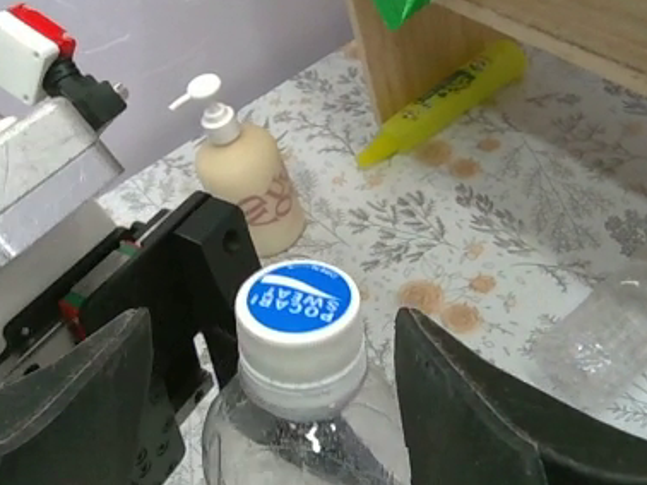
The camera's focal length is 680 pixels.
Q1. Of the statements the cap seen at x=298, y=309 is nearer or the small pump bottle seen at x=240, y=167 is nearer, regarding closeness to the lens, which one holds?
A. the small pump bottle is nearer
B. the cap is nearer
A1. B

Q2. Would it be correct to say the small pump bottle seen at x=240, y=167 sits farther from the lens than the cap seen at x=298, y=309?
A. no
B. yes
A2. B

